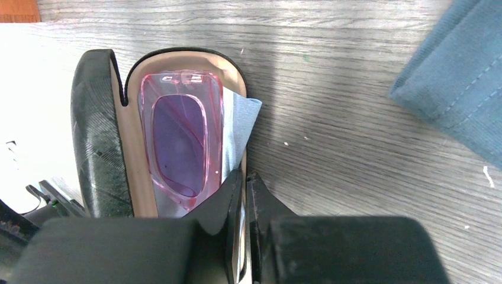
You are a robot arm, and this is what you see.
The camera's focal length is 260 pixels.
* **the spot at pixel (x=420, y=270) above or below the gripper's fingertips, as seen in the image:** below
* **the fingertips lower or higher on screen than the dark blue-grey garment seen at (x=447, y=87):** lower
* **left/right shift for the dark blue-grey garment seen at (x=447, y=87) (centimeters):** 6 to the right
